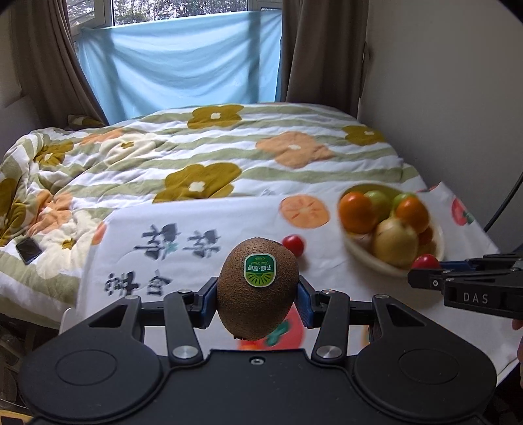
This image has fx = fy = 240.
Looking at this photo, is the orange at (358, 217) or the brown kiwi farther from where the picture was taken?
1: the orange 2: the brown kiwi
1
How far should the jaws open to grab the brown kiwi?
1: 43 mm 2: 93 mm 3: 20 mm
1
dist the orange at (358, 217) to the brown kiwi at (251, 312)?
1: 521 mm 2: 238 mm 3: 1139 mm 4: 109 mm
2
